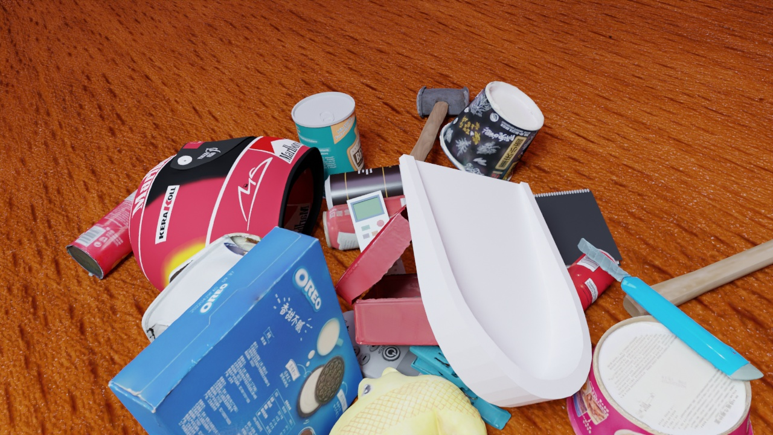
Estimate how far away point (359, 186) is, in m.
0.83
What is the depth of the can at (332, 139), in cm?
90.4
